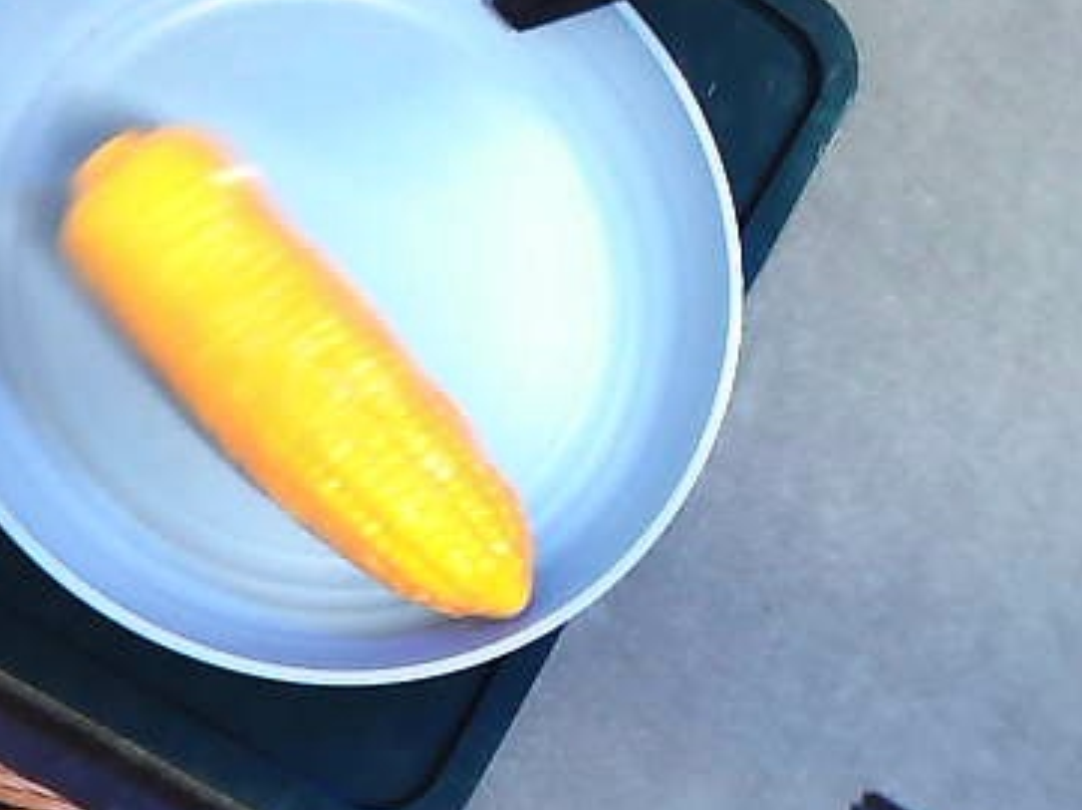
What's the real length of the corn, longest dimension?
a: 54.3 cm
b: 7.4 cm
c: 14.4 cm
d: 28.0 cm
c

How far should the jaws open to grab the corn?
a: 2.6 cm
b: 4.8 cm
b

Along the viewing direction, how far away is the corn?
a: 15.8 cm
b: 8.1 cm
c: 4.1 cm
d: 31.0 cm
d

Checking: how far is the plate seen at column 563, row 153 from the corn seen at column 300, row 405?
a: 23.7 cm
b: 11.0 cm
b

